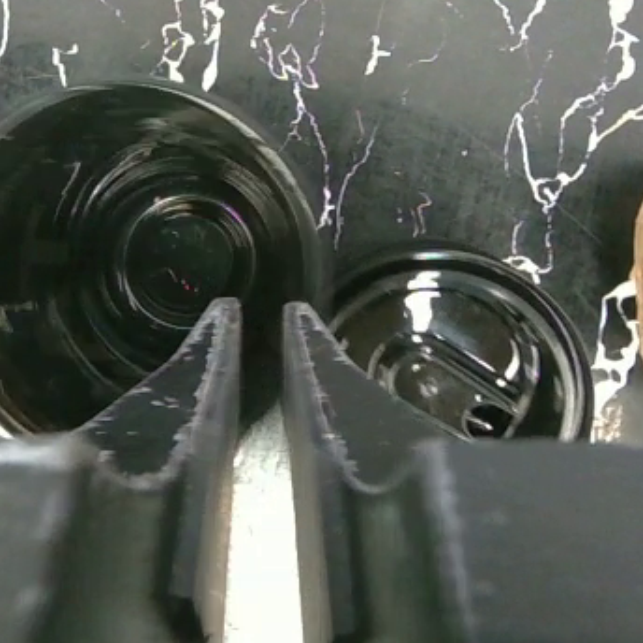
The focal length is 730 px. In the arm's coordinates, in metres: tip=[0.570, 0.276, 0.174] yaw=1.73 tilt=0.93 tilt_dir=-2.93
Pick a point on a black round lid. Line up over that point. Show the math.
Black round lid: pixel (442, 322)
Where the gripper would land: (291, 290)
Gap right in the image ~ 0.050 m
Gap up in the image ~ -0.008 m
Image right, in the arm's axes = (cos(yaw), sin(yaw)) = (cos(1.73), sin(1.73)) = (-0.159, 0.987)
Image up, in the arm's axes = (-sin(yaw), cos(yaw)) = (-0.987, -0.159)
Move = gap right * image right + gap up * image up = 0.050 * (-0.159, 0.987) + (-0.008) * (-0.987, -0.159) = (0.000, 0.051) m
Goal = tip + move = (0.570, 0.276) + (0.000, 0.051) = (0.570, 0.327) m
Distance to move = sqrt(0.000**2 + 0.051**2) = 0.051 m
Lined up to begin with (within 0.02 m)? 0.051 >= 0.02, so no
